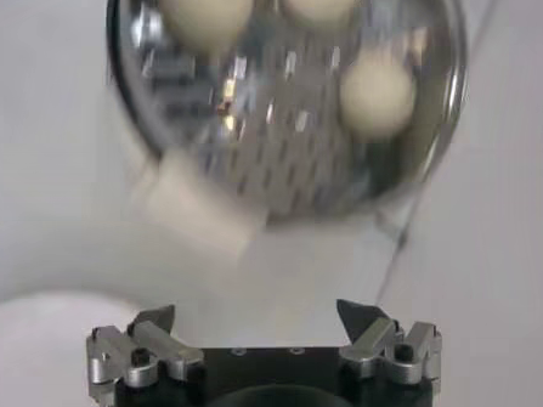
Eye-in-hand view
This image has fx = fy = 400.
The steamer seen at (431,122) sits 0.373 meters from the camera.
The spot at pixel (140,235) is farther from the camera than the spot at pixel (248,86) by 0.089 meters.
Along the camera's viewing axis, the spot at pixel (40,122) is 0.399 meters out.
The depth of the spot at pixel (292,89) is 0.370 meters.
The distance between the lens and the spot at pixel (258,24) is 0.355 meters.
